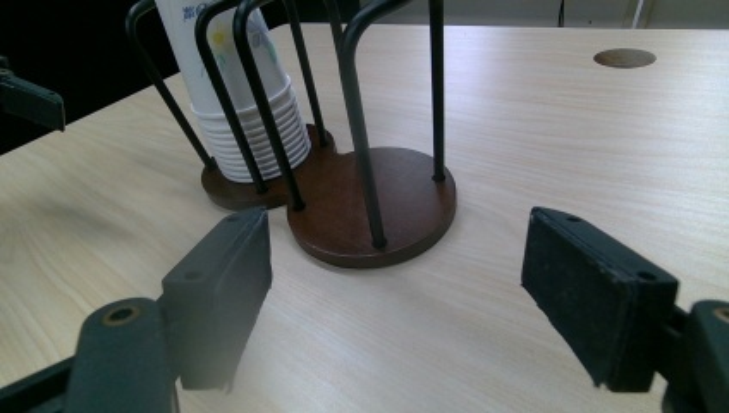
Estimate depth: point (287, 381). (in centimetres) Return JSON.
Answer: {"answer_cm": 16.2}
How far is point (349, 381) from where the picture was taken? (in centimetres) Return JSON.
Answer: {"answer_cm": 15.8}
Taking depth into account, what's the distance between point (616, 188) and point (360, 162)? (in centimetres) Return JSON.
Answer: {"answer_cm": 16.1}
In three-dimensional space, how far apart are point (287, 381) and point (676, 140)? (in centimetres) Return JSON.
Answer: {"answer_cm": 27.9}
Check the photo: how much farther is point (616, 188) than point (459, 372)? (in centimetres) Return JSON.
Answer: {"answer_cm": 6.6}
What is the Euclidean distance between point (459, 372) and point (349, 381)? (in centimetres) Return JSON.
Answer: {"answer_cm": 4.6}
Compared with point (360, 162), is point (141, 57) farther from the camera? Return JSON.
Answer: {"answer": true}
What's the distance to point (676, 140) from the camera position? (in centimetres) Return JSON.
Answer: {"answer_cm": 24.4}
